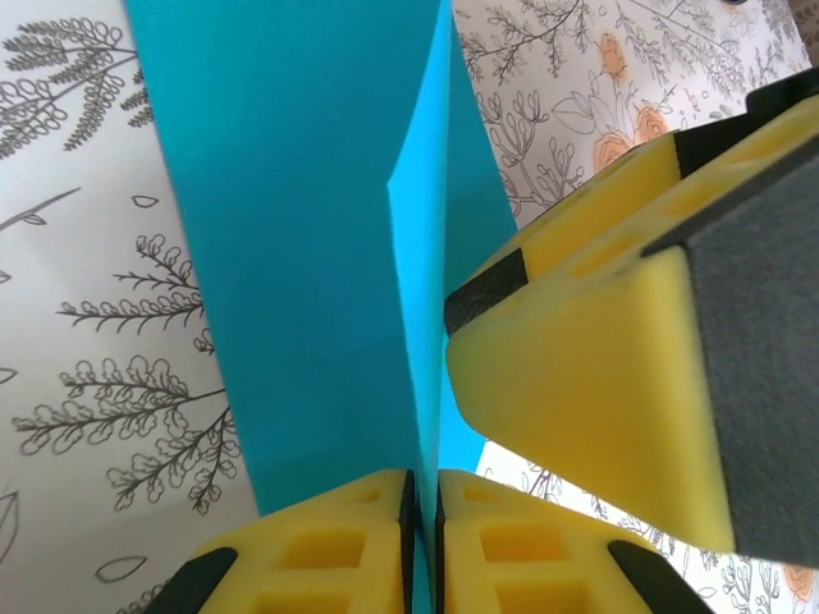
(1) Please state the horizontal and vertical adjustment that aligns the gripper's axis with the thin cyan-blue paper sheet at (x=339, y=191). Measure in centimeters. Positive means left and down.
Solution: [1.7, -4.9]
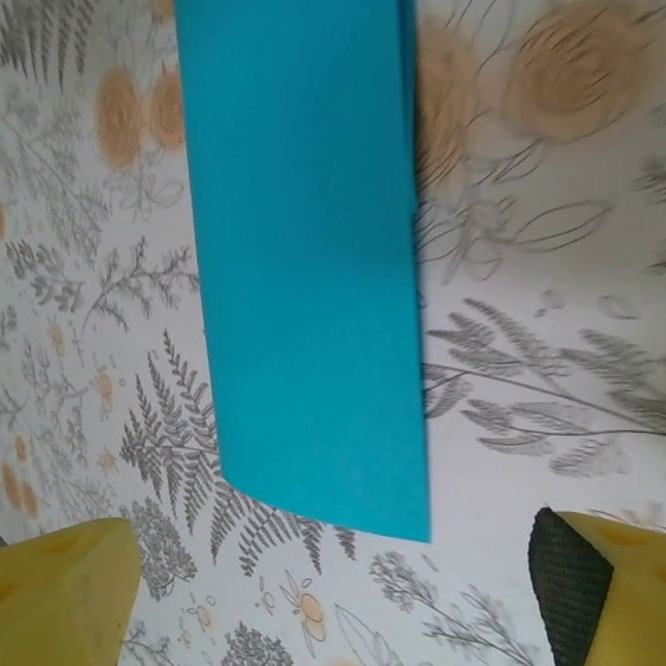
(2) Please state the horizontal and vertical adjustment that aligns the gripper's axis with the thin cyan-blue paper sheet at (x=297, y=89). Measure in centimeters. Positive means left and down.
Solution: [1.0, -6.9]
